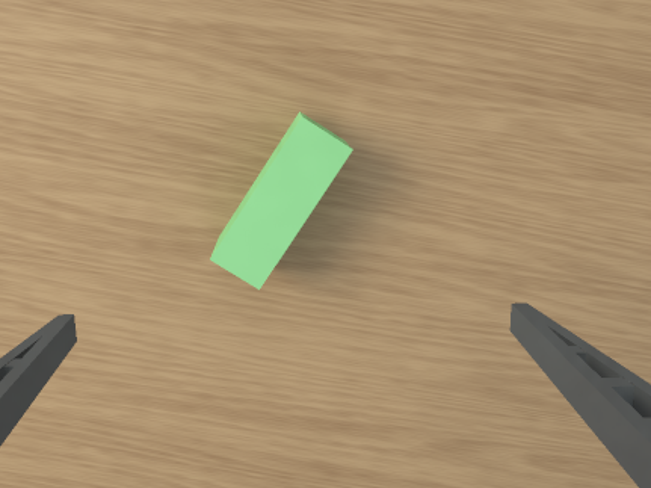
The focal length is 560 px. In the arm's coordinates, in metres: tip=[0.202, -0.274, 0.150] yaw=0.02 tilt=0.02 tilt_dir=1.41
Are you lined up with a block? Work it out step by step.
Block: at (280, 200)
Spot straight below the gripper: (288, 222)
Offset right in the picture ≈ -0.003 m
Offset up in the picture ≈ 0.009 m
Picture right, in the arm's axes = (cos(yaw), sin(yaw)) = (cos(0.02), sin(0.02)) = (1.000, 0.020)
Picture up, in the arm's axes = (-sin(yaw), cos(yaw)) = (-0.020, 1.000)
Move = offset right × picture right + offset up × picture up = -0.003 × (1.000, 0.020) + 0.009 × (-0.020, 1.000) = (-0.003, 0.009) m
New position = tip + move = (0.202, -0.274) + (-0.003, 0.009) = (0.199, -0.265) m
Distance to move = √((-0.003)² + 0.009²) = 0.009 m
Lined up (within 0.02 m)? 0.009 < 0.02, so yes
